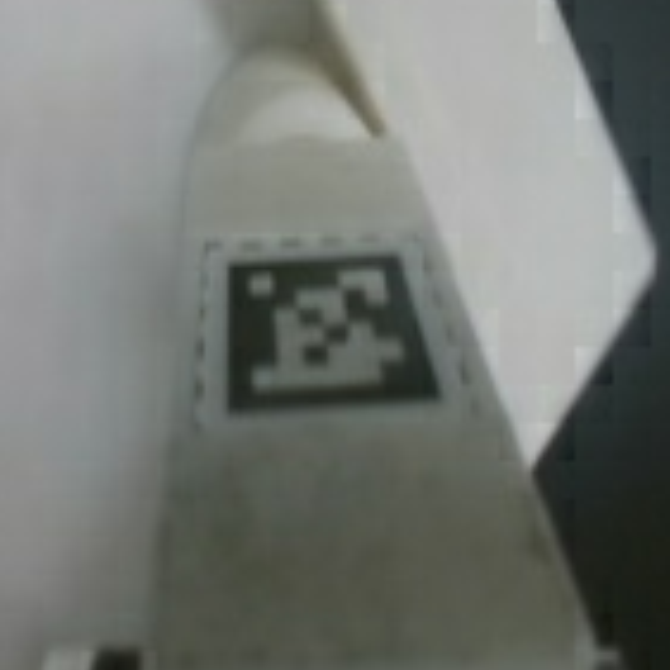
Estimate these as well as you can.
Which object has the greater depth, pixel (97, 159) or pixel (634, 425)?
pixel (634, 425)
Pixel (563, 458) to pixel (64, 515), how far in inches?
4.3
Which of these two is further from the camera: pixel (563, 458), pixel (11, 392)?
pixel (563, 458)
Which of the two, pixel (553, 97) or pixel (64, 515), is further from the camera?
pixel (64, 515)
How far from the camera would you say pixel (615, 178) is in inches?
5.1
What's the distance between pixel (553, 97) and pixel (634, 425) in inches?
2.8
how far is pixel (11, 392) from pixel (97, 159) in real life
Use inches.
1.2
